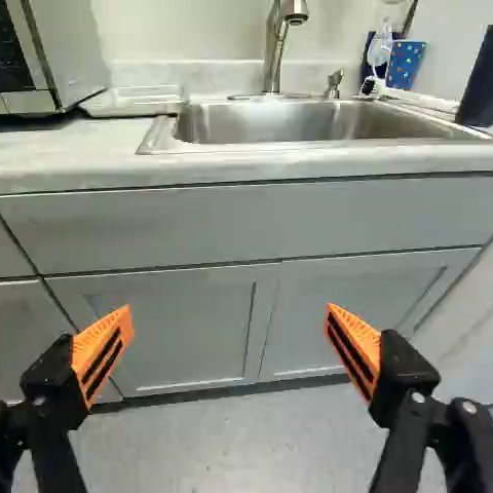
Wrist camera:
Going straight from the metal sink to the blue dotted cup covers 31.2 centimeters.
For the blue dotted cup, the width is 8.2 centimeters.
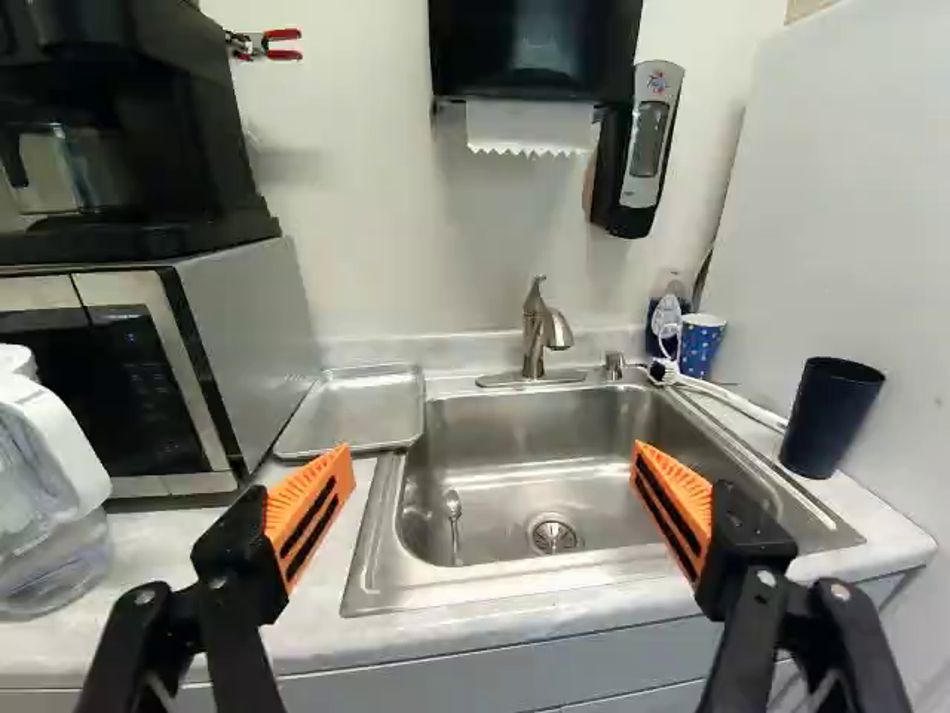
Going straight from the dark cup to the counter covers 90.2 centimeters.
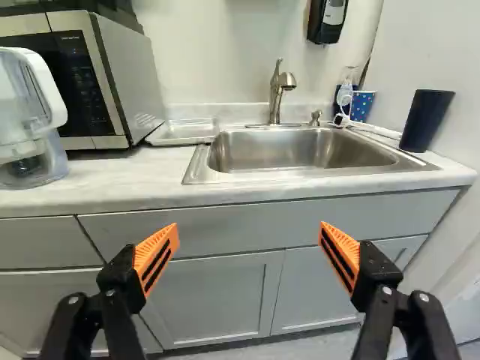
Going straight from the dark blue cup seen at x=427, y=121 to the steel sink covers 43.2 centimeters.
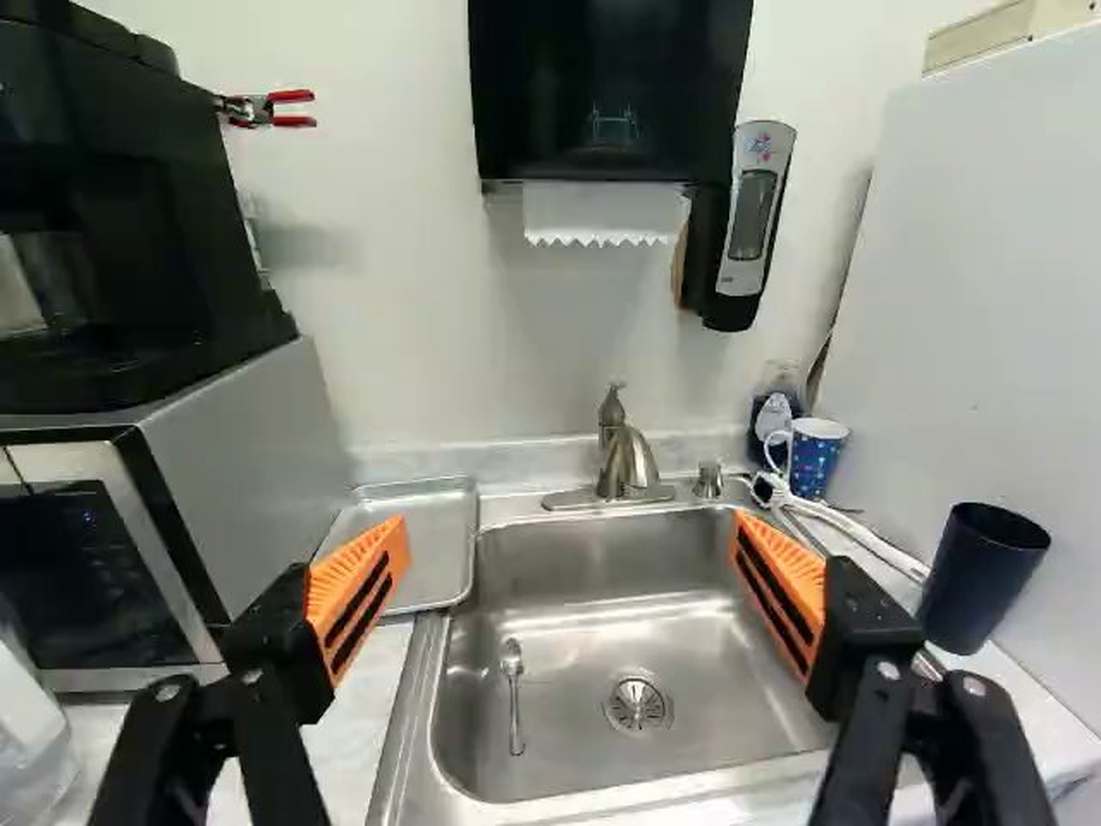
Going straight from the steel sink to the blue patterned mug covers 54.9 centimeters.
